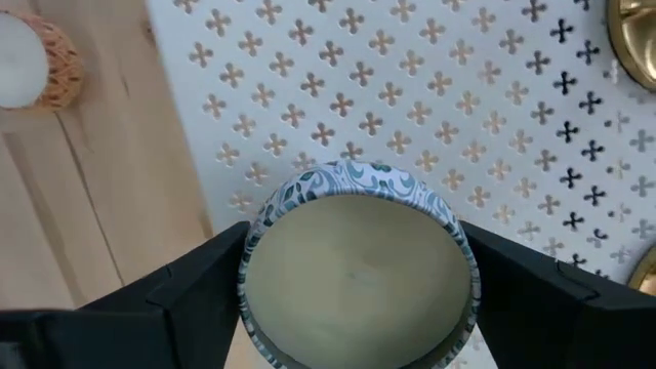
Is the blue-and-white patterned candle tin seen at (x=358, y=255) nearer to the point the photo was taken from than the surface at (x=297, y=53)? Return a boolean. true
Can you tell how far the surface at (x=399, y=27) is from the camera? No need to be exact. about 10 centimeters
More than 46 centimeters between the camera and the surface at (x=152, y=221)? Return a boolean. false
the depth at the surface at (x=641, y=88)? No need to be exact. about 11 centimeters
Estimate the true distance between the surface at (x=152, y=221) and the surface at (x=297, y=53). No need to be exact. about 21 centimeters
